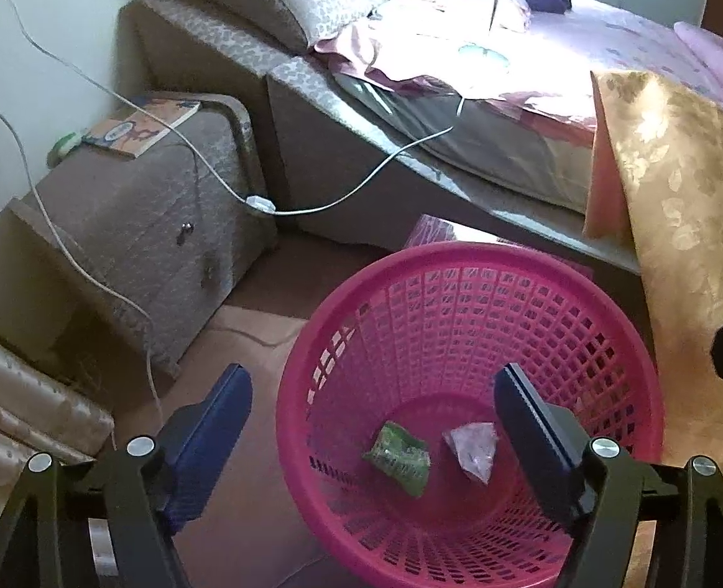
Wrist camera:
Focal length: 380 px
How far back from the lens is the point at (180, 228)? 65.4 centimeters
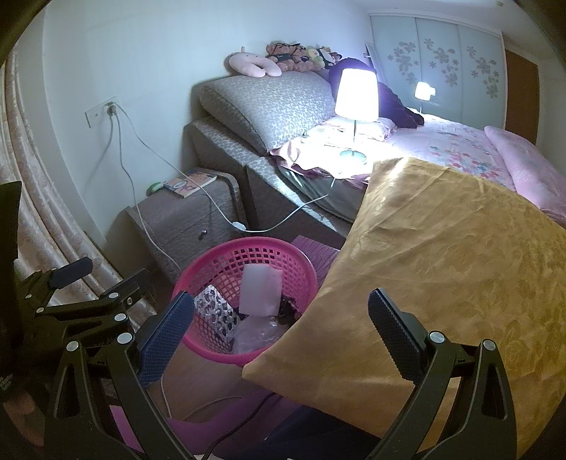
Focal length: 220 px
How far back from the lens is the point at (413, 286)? 17.9 centimeters
